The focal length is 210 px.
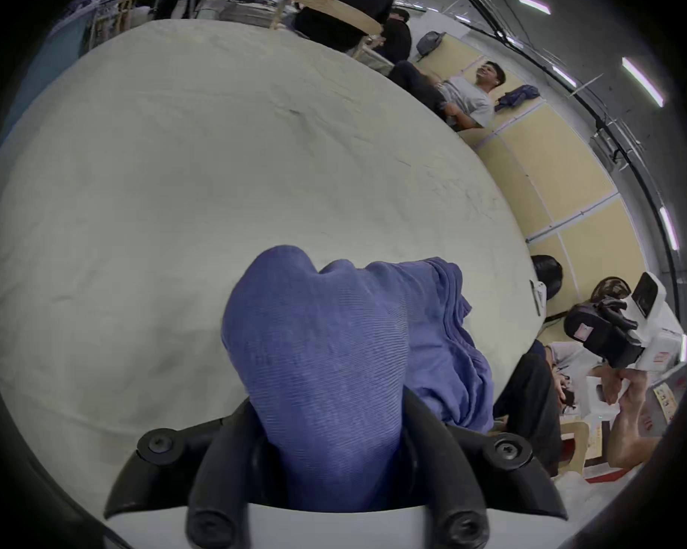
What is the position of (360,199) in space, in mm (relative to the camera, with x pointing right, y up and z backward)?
(18, 81, -223)

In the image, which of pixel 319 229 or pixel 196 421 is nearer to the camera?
pixel 196 421

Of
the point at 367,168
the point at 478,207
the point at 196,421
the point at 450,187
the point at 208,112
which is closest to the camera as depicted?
the point at 196,421

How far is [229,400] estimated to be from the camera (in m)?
0.102

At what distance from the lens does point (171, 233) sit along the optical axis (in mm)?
112

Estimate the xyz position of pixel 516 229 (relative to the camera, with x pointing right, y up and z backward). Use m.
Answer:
(0.952, 0.242, -0.900)

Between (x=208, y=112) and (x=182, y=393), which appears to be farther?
(x=208, y=112)

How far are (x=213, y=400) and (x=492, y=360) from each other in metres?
0.388

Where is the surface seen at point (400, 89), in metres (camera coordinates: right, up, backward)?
(0.258, 0.813, -0.681)

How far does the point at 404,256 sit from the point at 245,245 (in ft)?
0.542

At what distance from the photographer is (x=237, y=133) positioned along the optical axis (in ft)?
0.538

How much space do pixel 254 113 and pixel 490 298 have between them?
0.477 m

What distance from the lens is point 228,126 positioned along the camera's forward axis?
16.0 centimetres

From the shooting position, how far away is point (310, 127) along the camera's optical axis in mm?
224

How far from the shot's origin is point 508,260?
1.733 ft

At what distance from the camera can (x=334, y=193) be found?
0.673 feet

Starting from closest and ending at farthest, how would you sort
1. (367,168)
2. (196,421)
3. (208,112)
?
(196,421)
(208,112)
(367,168)

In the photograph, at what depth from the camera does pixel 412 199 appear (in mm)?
289

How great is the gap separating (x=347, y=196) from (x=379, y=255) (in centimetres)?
7.1

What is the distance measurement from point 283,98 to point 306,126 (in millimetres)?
70

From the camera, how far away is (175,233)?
0.114m

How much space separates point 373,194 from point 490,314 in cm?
29.9
